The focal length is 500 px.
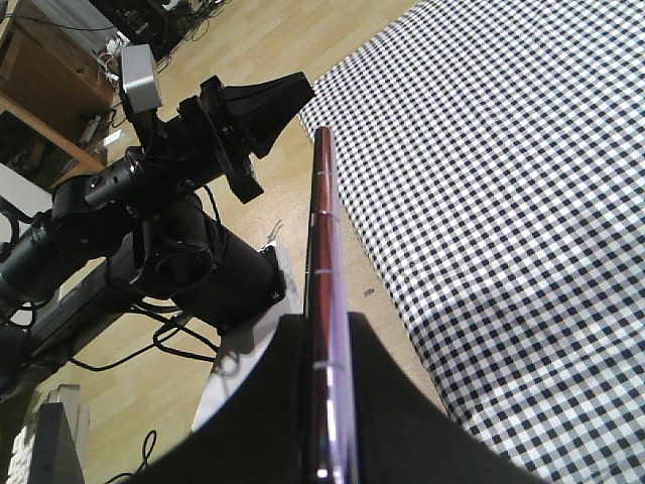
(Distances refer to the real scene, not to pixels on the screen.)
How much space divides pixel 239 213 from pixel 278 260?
1.400m

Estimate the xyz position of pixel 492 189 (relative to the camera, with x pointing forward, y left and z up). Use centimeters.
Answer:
(82.0, -27.8, 6.0)

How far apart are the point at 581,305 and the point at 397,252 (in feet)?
0.974

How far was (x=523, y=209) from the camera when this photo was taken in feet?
2.529

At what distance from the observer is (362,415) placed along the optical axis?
78mm

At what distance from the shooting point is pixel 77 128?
11.173ft

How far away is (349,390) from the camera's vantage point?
90 mm

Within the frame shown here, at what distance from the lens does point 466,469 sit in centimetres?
6.1

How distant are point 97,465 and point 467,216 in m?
1.463

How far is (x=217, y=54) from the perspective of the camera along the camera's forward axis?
288.5 cm

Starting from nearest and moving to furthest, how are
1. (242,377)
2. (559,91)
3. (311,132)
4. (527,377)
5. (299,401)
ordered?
(299,401), (242,377), (527,377), (559,91), (311,132)

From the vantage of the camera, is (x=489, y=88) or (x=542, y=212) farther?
(x=489, y=88)

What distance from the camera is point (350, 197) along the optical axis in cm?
99.3

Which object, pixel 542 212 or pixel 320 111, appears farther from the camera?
pixel 320 111

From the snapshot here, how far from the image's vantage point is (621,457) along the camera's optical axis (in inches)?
21.48

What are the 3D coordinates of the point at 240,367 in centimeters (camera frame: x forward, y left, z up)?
(56.0, 9.3, -16.0)

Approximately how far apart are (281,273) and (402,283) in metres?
0.286

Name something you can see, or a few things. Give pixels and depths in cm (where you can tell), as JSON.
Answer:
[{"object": "shelf", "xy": [45, 96]}, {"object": "bed", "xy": [504, 202], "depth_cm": 79.5}, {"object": "phone", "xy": [325, 232], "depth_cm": 12.9}]
